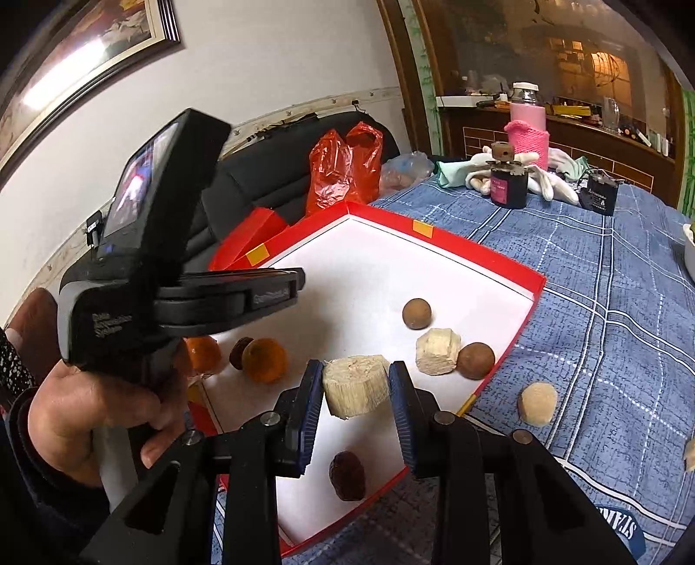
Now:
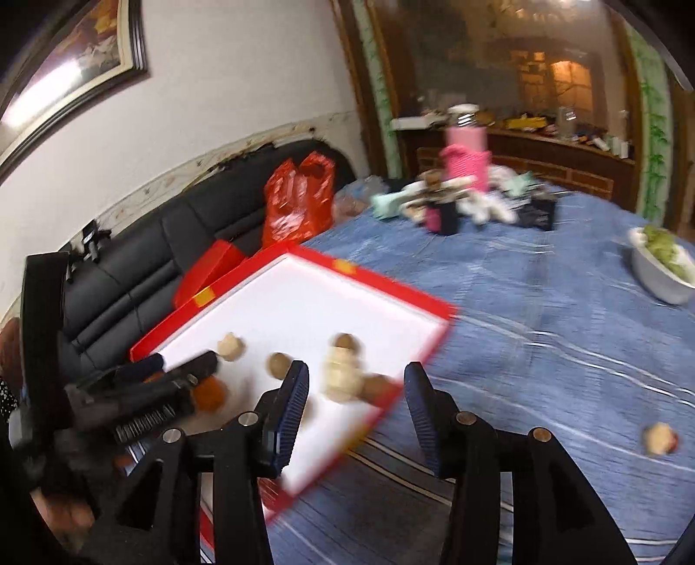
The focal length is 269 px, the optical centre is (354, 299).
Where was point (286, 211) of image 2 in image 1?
[331, 180]
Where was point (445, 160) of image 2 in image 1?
[509, 134]
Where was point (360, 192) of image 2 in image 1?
[405, 167]
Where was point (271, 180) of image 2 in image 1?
[316, 148]
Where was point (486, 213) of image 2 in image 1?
[551, 190]
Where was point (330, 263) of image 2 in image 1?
[405, 224]
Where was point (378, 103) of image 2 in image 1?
[421, 80]
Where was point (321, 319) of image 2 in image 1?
[398, 281]
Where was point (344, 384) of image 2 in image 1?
[444, 349]
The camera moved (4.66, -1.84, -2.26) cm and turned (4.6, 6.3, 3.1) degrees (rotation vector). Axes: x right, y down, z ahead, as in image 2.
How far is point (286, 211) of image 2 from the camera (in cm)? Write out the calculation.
Same point in image 1: (331, 180)
Lens distortion: too large to triangulate
Depth ≈ 86.8 cm
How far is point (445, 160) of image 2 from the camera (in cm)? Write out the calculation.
Same point in image 1: (509, 134)
Lens distortion: too large to triangulate
Depth ≈ 43.3 cm
